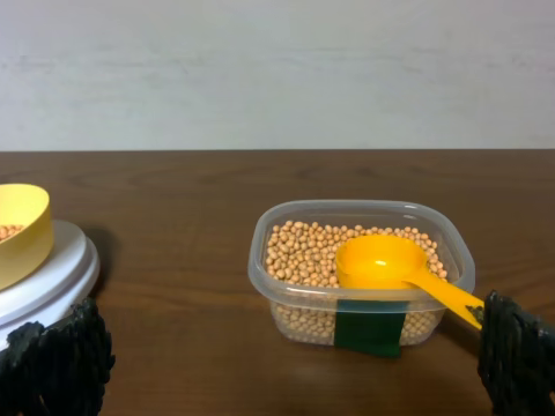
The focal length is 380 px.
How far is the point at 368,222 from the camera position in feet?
1.073

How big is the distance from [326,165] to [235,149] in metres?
0.161

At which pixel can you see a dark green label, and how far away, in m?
(365, 329), 0.260 m

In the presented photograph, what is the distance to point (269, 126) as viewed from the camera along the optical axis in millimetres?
596

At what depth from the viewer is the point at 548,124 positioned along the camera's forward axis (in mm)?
566

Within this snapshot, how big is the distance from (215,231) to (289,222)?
0.427 ft

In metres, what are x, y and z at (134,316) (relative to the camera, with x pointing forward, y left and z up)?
(0.325, 0.123, -0.093)

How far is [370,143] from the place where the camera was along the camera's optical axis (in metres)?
0.601

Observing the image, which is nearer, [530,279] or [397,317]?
[397,317]

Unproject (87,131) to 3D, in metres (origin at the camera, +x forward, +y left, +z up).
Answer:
(0.619, 0.312, 0.126)

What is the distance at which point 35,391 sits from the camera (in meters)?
0.069

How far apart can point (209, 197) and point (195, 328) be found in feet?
0.713

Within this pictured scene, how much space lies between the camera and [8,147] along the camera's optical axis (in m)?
0.643

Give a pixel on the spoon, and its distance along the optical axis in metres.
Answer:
(384, 260), 0.290 metres

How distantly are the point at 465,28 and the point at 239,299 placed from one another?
47.3 centimetres

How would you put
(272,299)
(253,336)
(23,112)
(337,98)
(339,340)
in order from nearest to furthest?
(272,299) < (339,340) < (253,336) < (337,98) < (23,112)

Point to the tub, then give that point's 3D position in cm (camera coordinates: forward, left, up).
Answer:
(265,277), at (25.2, 0.8, -4.7)

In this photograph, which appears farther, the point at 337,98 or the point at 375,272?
the point at 337,98

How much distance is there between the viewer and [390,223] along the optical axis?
324 millimetres

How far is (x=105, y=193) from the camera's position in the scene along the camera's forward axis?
51.8 centimetres
